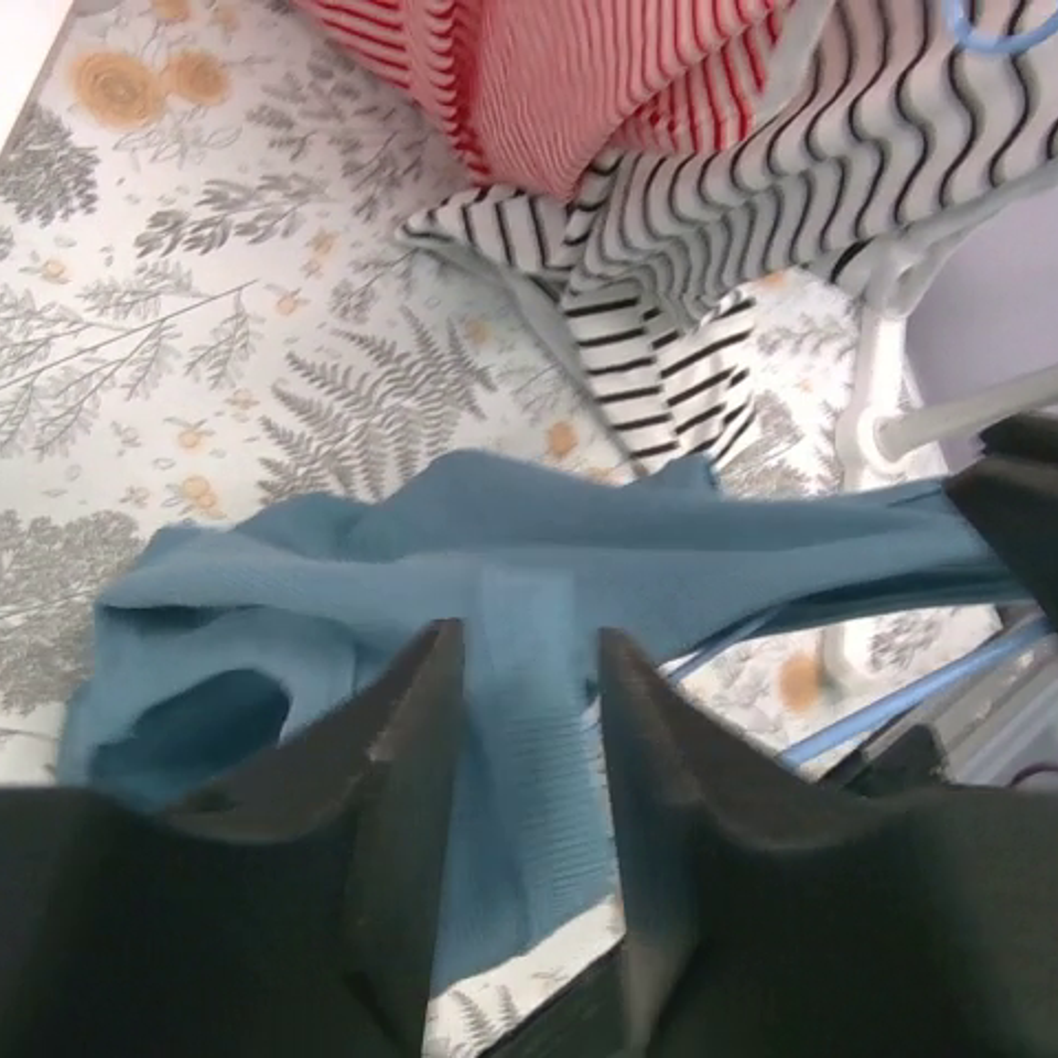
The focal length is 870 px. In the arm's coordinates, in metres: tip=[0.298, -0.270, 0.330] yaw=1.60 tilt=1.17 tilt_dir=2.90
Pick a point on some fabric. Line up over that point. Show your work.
Fabric: at (532, 82)
Going straight down, the gripper lands at: (198, 691)
Error right in the picture ~ 0.090 m
Error up in the picture ~ 0.258 m
Picture right, in the arm's axes = (cos(yaw), sin(yaw)) = (cos(1.60), sin(1.60)) = (-0.029, 1.000)
Picture up, in the arm's axes = (-sin(yaw), cos(yaw)) = (-1.000, -0.029)
Move = error right * picture right + error up * picture up = 0.090 * (-0.029, 1.000) + 0.258 * (-1.000, -0.029) = (-0.261, 0.083) m
Target = tip + move = (0.298, -0.270) + (-0.261, 0.083) = (0.037, -0.187) m
Length of the move = sqrt((-0.261)**2 + 0.083**2) = 0.274 m
Already lined up (within 0.02 m)? 0.274 >= 0.02, so no
